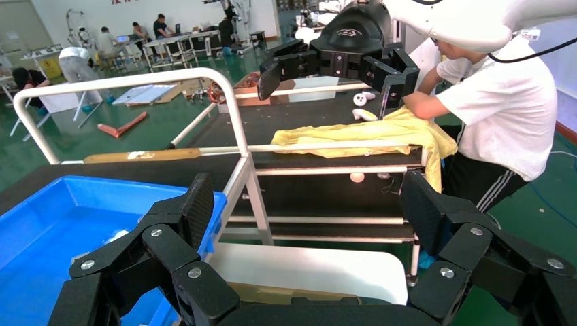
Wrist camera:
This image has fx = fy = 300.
- Camera distance of the surface at (230,63)?
- 5.51 metres.
- I need the depth offset of the surface at (24,140) relative to the surface at (342,164), please.
- 2.56 metres.
- How far is the surface at (264,221) from me, looking through this camera?
- 0.93 metres.
- Tell me how much more distant the surface at (79,139) is than the surface at (322,185).
- 2.02 metres.
- What's the distance to the surface at (275,261) from the camera position?
- 0.79 metres.
- In the actual world, the surface at (264,221) is how far from the surface at (342,164)?
- 0.38 metres.
